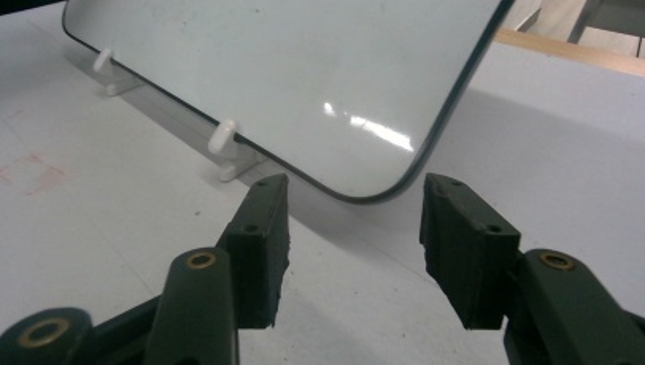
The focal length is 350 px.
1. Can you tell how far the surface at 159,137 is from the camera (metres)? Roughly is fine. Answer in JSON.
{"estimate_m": 0.26}
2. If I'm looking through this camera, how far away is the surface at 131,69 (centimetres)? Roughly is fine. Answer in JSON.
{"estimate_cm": 28}
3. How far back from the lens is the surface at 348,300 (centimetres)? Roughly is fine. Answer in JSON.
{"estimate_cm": 17}
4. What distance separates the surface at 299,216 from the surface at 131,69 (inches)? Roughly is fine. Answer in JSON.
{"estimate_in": 8}
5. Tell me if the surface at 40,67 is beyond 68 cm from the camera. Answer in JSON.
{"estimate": false}
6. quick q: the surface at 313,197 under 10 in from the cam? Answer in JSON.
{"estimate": true}
